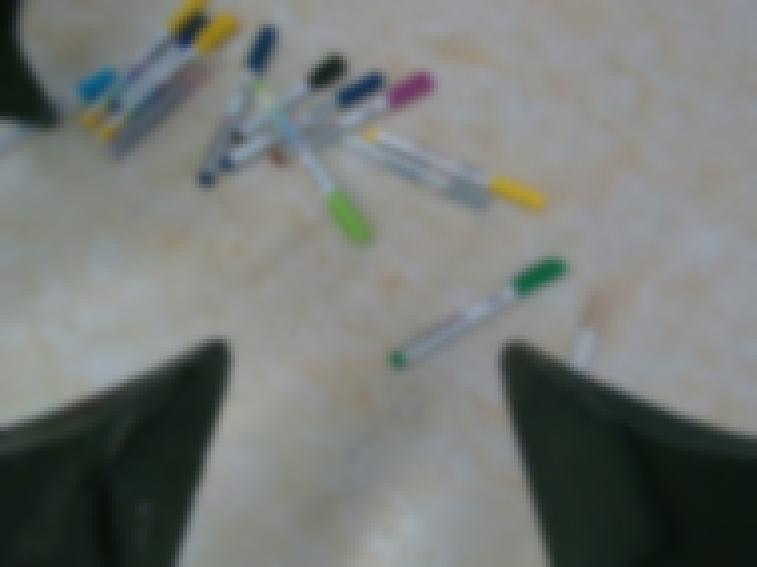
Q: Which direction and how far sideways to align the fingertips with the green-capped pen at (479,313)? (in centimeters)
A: Right 7.4cm.
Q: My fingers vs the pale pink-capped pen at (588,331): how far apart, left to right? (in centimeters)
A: Right 15.1cm.
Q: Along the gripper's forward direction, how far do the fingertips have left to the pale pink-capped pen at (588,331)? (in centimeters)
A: 10.3cm.
